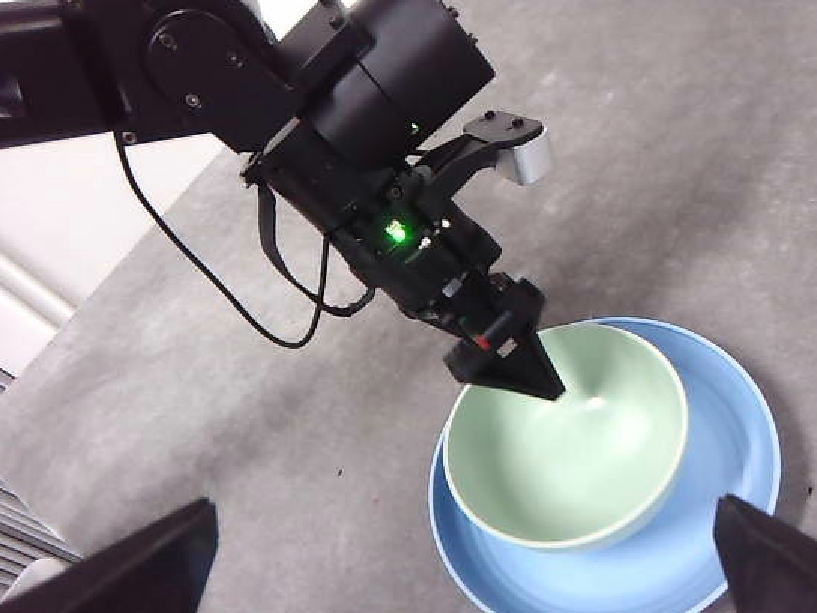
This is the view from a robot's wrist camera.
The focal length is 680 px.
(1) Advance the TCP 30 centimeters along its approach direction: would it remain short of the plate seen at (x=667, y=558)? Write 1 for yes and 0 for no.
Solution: 0
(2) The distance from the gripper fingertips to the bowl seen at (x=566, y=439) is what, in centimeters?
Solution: 30 centimeters away.
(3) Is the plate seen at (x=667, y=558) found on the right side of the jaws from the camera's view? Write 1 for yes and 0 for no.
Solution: 1
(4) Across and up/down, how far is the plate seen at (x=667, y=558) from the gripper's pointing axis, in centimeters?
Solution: Shift 11 centimeters to the right and 16 centimeters down.
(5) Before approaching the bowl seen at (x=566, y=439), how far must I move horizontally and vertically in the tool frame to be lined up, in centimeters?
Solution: The sideways and vertical offset from the gripper's axis to the bowl seen at (x=566, y=439) is 6 centimeters to the right and 13 centimeters down.
